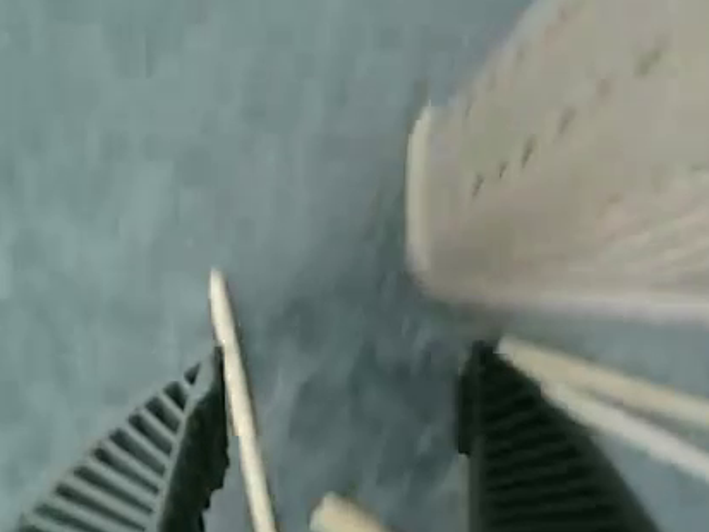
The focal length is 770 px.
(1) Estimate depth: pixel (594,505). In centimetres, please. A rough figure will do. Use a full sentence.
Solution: The camera's distance to pixel (594,505) comes out to 9 cm.
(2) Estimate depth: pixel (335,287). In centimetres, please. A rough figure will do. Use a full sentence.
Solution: From the look of it, pixel (335,287) is 25 cm from the camera.
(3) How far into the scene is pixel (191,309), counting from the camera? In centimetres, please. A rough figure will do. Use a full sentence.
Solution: In this image, the depth of pixel (191,309) is roughly 24 cm.
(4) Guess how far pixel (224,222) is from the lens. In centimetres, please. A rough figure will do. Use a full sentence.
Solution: The depth at pixel (224,222) is 25 cm.
